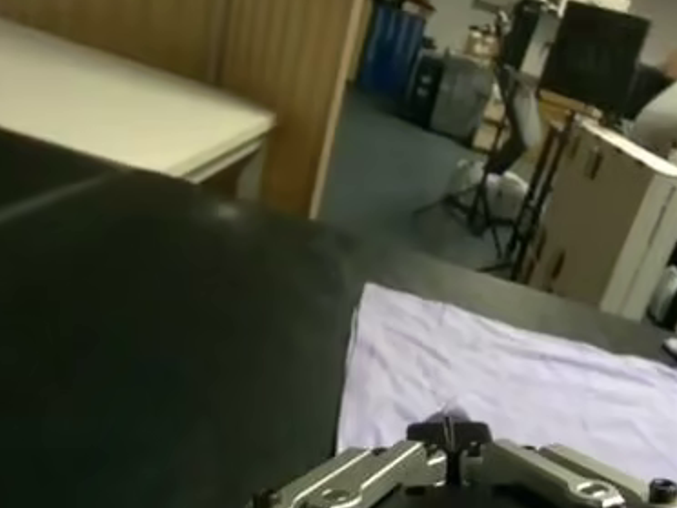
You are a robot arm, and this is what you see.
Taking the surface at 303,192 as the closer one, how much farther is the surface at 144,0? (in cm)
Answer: 22.6
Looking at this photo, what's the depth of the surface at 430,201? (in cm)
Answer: 383.6
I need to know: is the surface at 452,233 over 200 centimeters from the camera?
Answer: yes
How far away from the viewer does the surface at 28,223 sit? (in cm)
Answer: 50.2
